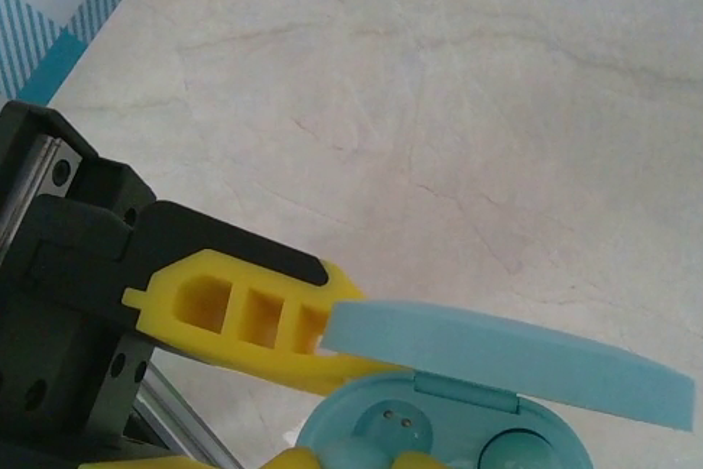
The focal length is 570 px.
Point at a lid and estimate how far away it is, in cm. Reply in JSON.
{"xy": [493, 352], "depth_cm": 8.0}
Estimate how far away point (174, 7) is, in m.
0.49
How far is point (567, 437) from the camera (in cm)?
10.6
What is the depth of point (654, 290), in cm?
32.6
